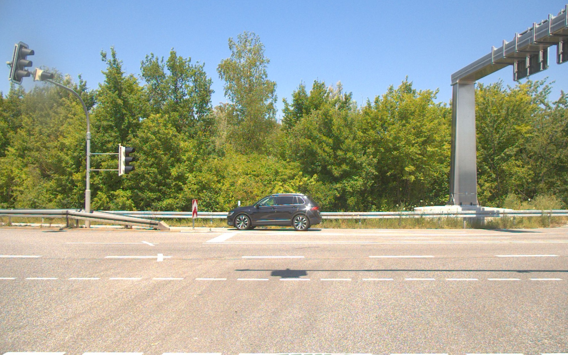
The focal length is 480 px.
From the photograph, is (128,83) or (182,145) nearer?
(182,145)

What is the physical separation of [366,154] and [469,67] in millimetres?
8220

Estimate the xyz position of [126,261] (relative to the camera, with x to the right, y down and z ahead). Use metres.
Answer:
(-3.27, 1.67, 10.08)

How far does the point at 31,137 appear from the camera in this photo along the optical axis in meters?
38.4

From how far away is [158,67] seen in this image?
3388cm

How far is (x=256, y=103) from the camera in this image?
125ft

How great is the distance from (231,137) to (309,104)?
10852 millimetres

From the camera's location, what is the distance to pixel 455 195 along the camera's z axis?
26337mm

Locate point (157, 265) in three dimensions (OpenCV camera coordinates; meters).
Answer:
(-2.54, 1.67, 9.74)

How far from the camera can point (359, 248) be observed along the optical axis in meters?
12.7

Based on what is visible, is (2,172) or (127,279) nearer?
(127,279)

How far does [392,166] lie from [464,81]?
5.92 m

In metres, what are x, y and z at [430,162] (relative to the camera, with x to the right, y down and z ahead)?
(10.31, -1.00, 33.87)

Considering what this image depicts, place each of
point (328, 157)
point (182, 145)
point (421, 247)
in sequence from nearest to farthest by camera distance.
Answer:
point (421, 247) < point (328, 157) < point (182, 145)

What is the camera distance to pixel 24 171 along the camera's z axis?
3756 cm

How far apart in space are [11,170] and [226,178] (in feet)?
56.5

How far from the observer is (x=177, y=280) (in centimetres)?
794

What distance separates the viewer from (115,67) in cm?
3045

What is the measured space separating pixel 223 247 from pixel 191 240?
271 cm

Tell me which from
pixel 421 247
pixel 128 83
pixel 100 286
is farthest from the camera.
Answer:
pixel 128 83

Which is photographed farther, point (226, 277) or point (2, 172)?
point (2, 172)

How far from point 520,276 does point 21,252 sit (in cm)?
1104

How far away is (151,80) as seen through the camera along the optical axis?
34031mm
